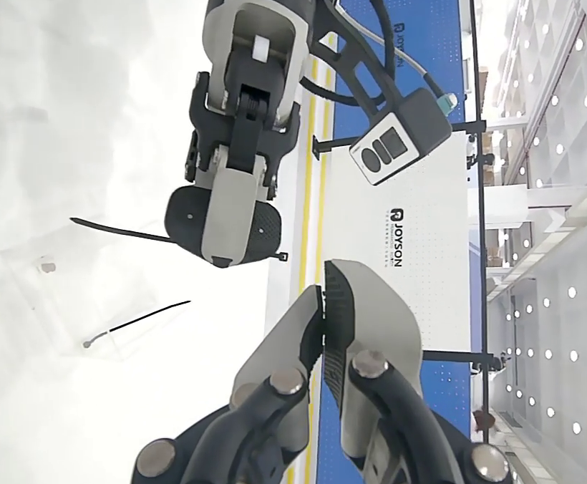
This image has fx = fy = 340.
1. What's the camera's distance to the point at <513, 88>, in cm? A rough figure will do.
542
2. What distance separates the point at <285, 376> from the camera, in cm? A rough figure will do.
8
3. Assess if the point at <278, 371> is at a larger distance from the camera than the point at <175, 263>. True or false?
False
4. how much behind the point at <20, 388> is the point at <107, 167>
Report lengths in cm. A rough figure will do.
7
